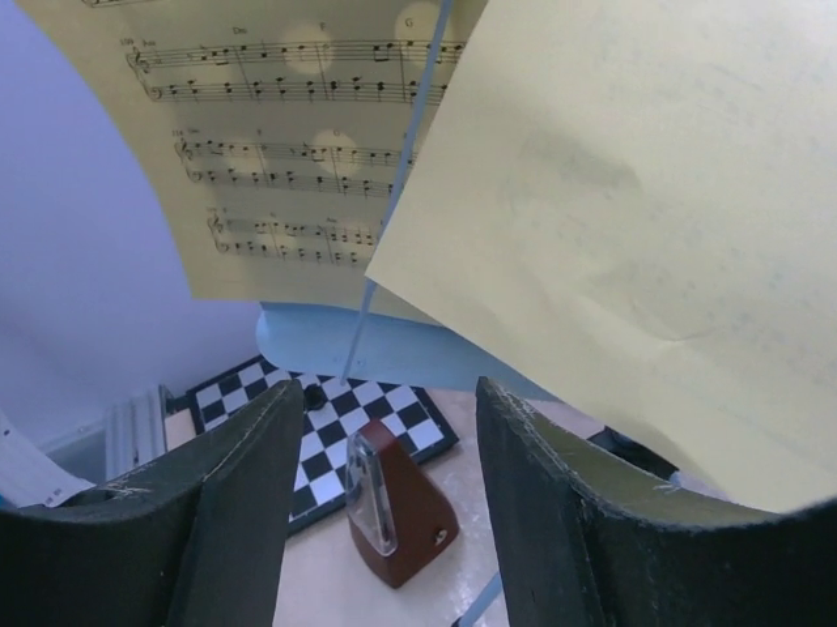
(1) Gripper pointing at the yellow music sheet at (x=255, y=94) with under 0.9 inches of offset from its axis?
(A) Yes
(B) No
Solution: (B)
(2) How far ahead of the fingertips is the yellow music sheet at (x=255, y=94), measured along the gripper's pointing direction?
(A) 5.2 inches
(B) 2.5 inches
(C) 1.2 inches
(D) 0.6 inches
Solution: (A)
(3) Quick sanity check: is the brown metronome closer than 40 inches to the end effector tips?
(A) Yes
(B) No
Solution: (A)
